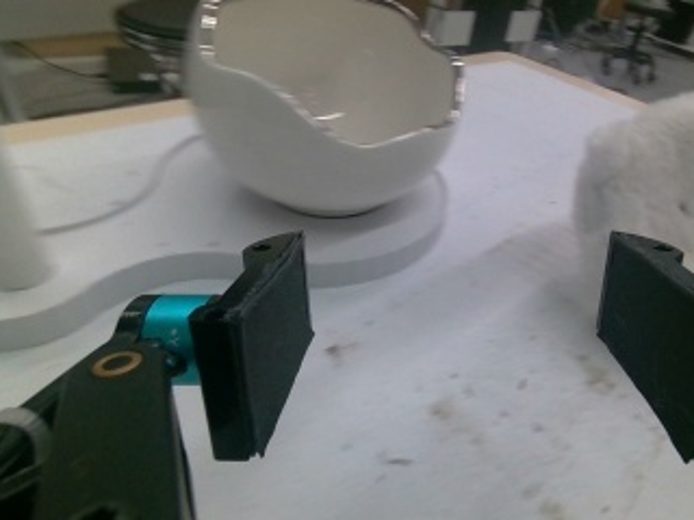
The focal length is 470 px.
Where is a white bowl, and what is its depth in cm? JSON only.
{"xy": [324, 83], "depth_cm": 29.1}
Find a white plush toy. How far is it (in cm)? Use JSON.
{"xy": [658, 191], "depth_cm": 23.3}
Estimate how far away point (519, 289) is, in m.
0.25
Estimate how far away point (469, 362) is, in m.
0.21
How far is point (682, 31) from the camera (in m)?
3.68
